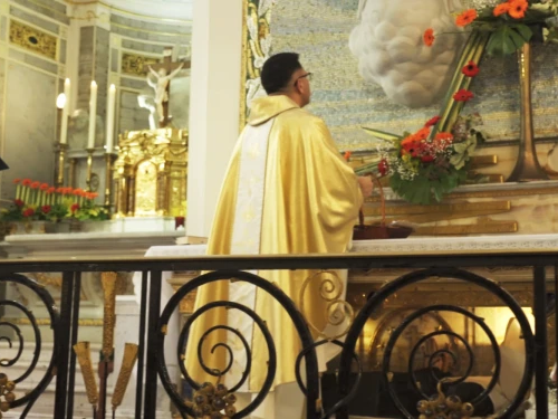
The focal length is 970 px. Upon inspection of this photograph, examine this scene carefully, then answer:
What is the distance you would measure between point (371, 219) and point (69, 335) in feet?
11.7

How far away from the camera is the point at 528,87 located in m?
6.30

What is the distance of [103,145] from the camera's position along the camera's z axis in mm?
10869

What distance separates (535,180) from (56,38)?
22.6ft

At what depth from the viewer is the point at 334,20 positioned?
283 inches

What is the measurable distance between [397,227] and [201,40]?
8.93 ft

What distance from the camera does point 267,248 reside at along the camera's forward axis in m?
4.99

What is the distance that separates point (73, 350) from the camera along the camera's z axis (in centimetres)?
342

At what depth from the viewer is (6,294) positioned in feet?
32.6

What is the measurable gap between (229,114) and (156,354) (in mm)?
4434

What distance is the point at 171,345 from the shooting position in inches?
235

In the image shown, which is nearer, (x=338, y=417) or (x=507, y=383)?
(x=338, y=417)

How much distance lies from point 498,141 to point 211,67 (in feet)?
7.72

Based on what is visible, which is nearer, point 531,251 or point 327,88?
point 531,251

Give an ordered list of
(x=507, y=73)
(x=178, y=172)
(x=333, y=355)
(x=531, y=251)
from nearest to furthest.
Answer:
1. (x=531, y=251)
2. (x=333, y=355)
3. (x=507, y=73)
4. (x=178, y=172)

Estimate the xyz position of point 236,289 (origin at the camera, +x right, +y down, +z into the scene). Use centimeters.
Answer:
(-22, 41, 496)

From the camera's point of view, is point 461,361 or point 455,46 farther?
point 455,46

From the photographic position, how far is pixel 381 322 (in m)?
5.72

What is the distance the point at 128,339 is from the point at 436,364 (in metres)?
1.95

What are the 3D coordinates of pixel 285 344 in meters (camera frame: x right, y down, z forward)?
(0.03, 0.65, 4.66)

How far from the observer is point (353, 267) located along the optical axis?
9.65 feet

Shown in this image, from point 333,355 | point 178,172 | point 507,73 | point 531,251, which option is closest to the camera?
point 531,251

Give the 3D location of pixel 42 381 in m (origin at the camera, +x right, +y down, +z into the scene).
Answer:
(-0.80, 0.59, 3.32)
